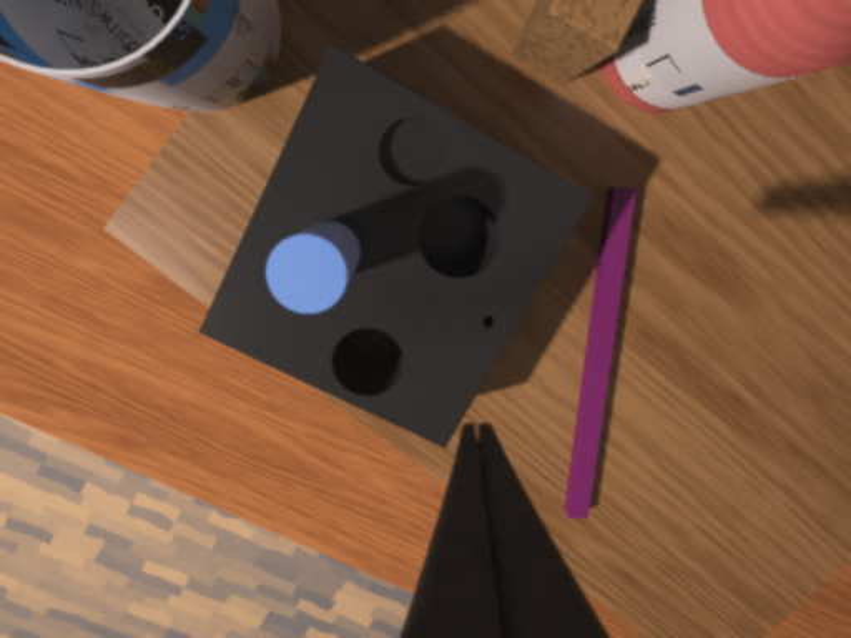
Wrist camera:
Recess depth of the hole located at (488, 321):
1 cm
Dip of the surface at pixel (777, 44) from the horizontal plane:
59 degrees
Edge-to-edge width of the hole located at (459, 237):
3 cm
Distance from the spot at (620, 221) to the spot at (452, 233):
8 cm
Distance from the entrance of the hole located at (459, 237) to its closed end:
4 cm
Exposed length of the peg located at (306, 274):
6 cm
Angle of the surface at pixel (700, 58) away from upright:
0 degrees
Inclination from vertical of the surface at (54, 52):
1 degree
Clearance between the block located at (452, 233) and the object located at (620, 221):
2 cm
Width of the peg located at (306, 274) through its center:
2 cm
